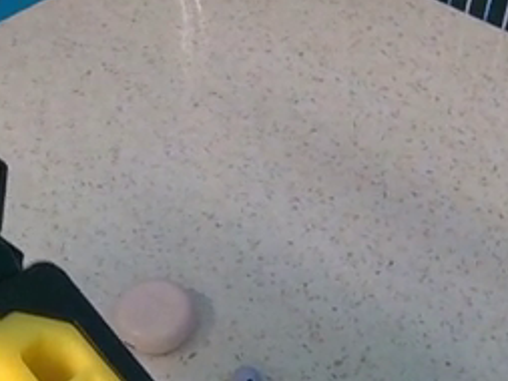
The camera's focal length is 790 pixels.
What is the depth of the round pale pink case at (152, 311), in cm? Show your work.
Real size ≈ 4.9 cm
Opposite edges: (132, 285), (181, 346)
Apparent size = √((181 - 132)² + (346 - 285)²) = 78 px
Depth = focal length · real size / apparent size = 790 · 4.9 / 78 = 49.6 cm
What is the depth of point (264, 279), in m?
0.502
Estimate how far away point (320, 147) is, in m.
0.580
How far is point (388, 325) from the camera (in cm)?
47.3
